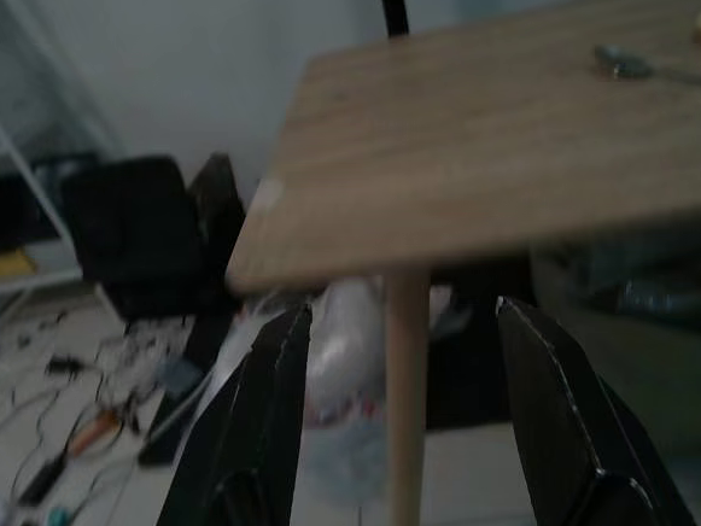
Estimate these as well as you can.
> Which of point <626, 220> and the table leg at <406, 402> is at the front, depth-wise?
Point <626, 220>.
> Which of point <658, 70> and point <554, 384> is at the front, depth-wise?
Point <554, 384>.
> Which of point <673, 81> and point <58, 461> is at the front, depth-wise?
Point <673, 81>.
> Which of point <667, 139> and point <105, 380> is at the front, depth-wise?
Point <667, 139>.
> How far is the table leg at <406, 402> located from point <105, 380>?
101.3 cm or so.
